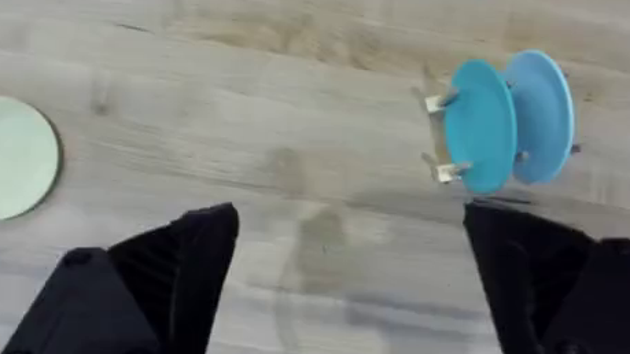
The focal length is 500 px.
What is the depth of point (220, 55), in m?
0.487
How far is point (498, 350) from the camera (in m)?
0.484
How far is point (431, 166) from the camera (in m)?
0.492
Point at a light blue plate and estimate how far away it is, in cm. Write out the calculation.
Pixel: (481, 114)
Opposite edges: (480, 61), (480, 192)
Size in the image = 192 - 61 = 131 px
Real size ~ 11.2 cm
Distance from the camera = focal length * real size / size in the image = 500 * 11.2 / 131 = 42.7 cm
